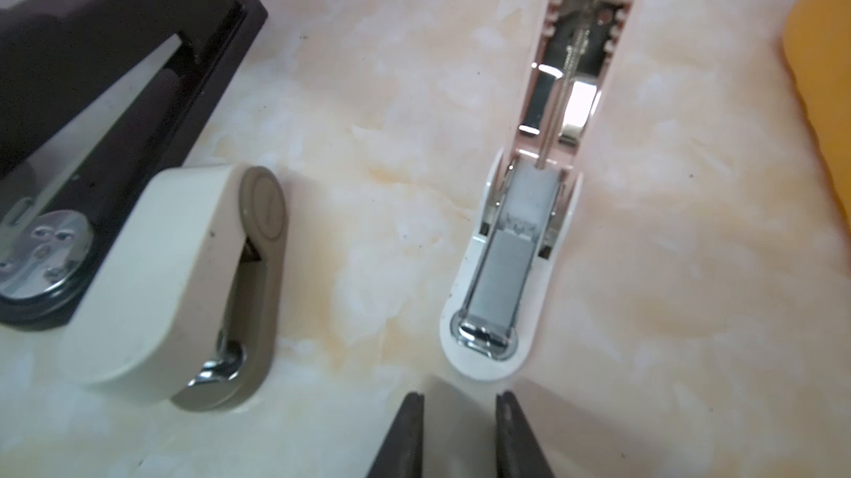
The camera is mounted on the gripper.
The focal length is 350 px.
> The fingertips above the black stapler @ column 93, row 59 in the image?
no
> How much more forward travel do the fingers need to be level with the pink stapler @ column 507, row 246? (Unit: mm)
~28 millimeters
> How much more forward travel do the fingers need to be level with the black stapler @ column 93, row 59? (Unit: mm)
~55 millimeters
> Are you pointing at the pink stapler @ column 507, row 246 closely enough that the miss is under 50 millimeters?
yes
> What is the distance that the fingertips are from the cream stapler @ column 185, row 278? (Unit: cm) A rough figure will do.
~7 centimeters
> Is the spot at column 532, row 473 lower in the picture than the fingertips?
yes
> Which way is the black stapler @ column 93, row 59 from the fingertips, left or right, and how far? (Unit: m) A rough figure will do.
left: 0.11 meters
